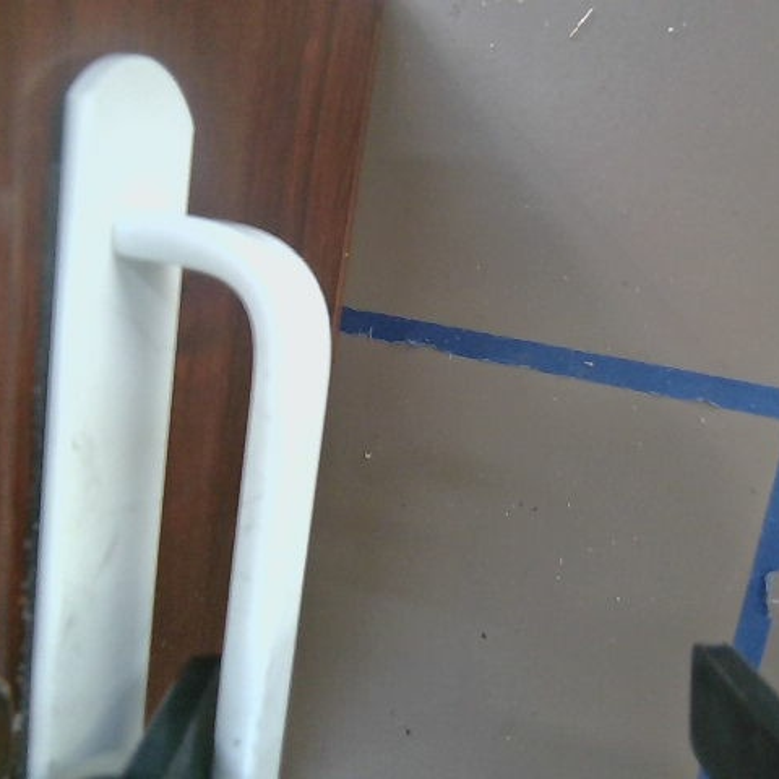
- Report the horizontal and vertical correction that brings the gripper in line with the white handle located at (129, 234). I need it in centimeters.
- left by 5.3 centimetres / up by 8.6 centimetres
